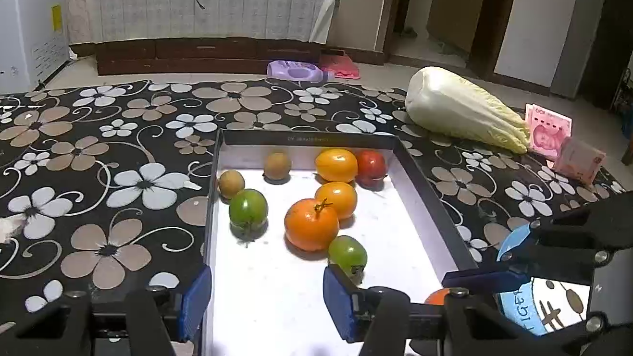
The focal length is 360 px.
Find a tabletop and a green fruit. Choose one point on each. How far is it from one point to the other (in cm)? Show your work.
Tabletop: at (43, 185), depth: about 29.9 cm
Green fruit: at (248, 208), depth: about 26.3 cm
Gap across the image: about 20.4 cm
Depth gap = 29.9 - 26.3 = 3.6 cm
Total distance = sqrt(gap across the image^2 + depth gap^2) = sqrt(20.4^2 + 3.6^2) = 20.7 cm
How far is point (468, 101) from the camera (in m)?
0.40
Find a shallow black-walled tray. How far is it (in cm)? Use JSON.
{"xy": [432, 195], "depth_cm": 27.0}
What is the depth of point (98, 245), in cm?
25.3
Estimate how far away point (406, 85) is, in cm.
195.7
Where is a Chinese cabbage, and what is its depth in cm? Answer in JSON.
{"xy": [461, 111], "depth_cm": 40.7}
